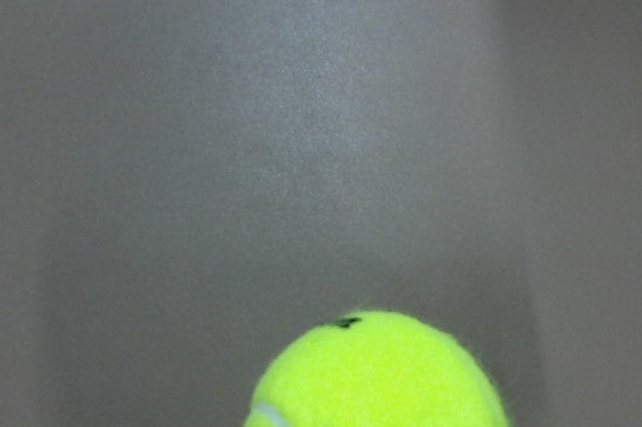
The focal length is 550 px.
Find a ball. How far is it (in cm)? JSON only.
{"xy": [376, 399], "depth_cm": 12.4}
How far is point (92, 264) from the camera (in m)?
0.181
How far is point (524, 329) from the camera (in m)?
0.194
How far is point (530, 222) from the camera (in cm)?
20.6
